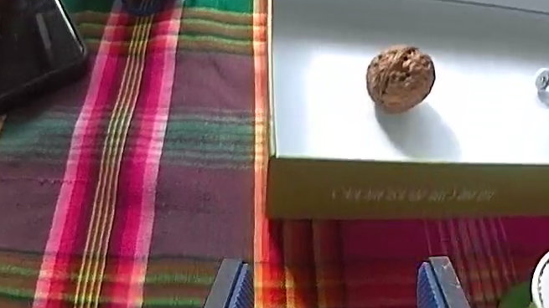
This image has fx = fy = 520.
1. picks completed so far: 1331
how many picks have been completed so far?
1331 picks have been completed so far.
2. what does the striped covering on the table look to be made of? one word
fabric
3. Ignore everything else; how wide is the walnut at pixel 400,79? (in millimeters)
29
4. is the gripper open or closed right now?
it's open
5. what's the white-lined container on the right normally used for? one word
storage
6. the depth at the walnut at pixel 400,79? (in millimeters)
206
